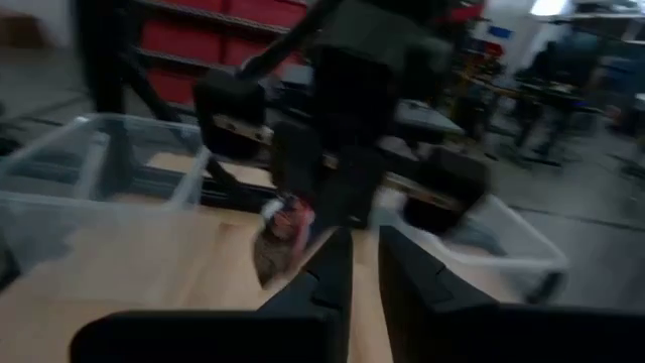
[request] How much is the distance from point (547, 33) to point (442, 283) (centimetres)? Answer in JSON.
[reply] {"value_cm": 558.8}
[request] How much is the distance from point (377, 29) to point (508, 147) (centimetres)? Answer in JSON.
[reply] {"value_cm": 494.4}
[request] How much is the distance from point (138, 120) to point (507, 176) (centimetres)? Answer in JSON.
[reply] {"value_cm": 393.5}
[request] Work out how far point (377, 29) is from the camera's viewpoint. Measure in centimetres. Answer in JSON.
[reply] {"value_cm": 17.1}
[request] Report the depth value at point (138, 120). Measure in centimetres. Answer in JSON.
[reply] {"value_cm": 50.5}
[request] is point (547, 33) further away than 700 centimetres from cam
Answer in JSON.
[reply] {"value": false}
